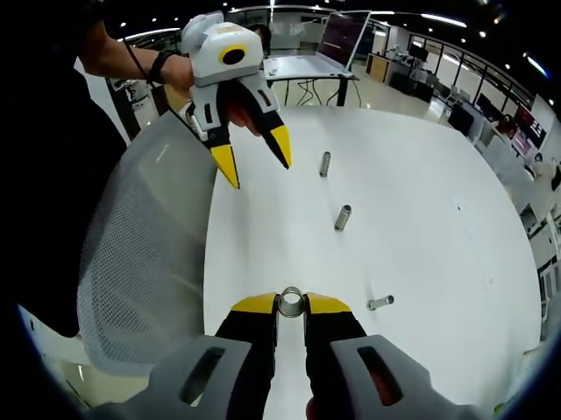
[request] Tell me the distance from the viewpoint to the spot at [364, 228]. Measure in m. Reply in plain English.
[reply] Looking through the camera, the spot at [364, 228] is about 0.303 m away.
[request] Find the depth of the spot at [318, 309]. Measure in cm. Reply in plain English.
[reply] The camera is separated from the spot at [318, 309] by 8.7 cm.
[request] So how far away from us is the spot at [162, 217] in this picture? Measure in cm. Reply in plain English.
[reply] From the lens, the spot at [162, 217] is about 26.6 cm away.
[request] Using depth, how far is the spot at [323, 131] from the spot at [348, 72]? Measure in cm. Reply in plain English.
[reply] The 3D distance between the spot at [323, 131] and the spot at [348, 72] comes to 22.9 cm.
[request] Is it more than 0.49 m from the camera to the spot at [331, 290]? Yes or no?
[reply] no
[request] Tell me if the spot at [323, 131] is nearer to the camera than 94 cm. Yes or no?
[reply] yes
